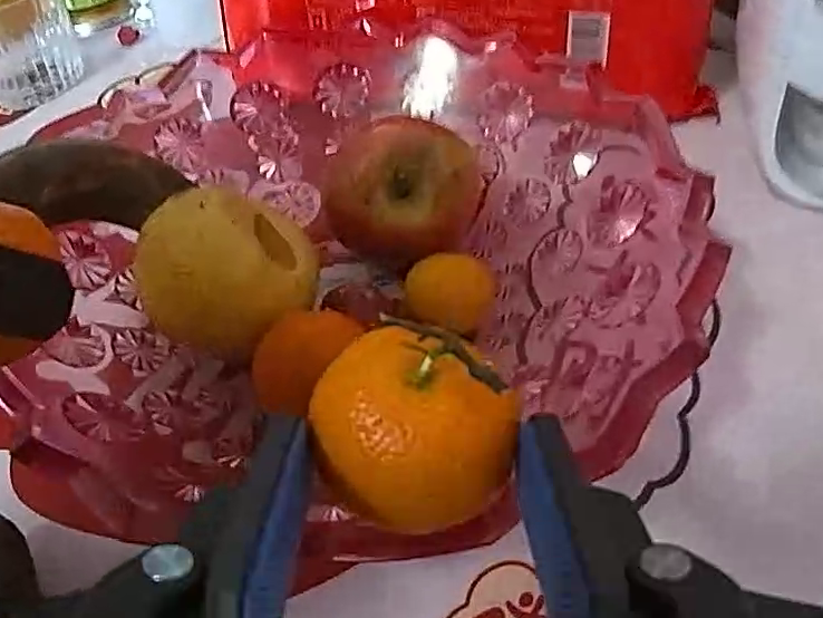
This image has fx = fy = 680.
I'm about to grab the red apple. How wide is it?
A) 12.0 centimetres B) 6.3 centimetres
-> B)
Quick one: depth of the red apple?
A) 17.9 centimetres B) 26.7 centimetres
-> B)
